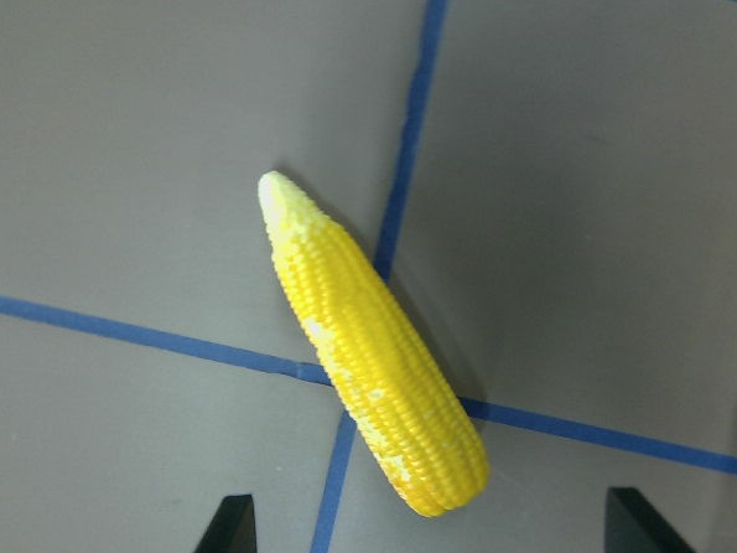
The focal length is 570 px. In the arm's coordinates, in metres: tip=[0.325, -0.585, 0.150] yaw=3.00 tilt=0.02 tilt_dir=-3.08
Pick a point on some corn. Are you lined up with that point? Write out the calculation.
Corn: at (418, 432)
Spot straight below the gripper: (405, 397)
Error right in the picture: about 0.005 m
Error up in the picture: about -0.016 m
Picture right, in the arm's axes = (cos(yaw), sin(yaw)) = (cos(3.00), sin(3.00)) = (-0.990, 0.141)
Picture up, in the arm's axes = (-sin(yaw), cos(yaw)) = (-0.141, -0.990)
Move = error right * picture right + error up * picture up = 0.005 * (-0.990, 0.141) + (-0.016) * (-0.141, -0.990) = (-0.003, 0.017) m
New position = tip + move = (0.325, -0.585) + (-0.003, 0.017) = (0.322, -0.568) m
Length of the move = sqrt((-0.003)^2 + 0.017^2) = 0.017 m
Lined up (within 0.02 m)? 0.017 < 0.02, so yes
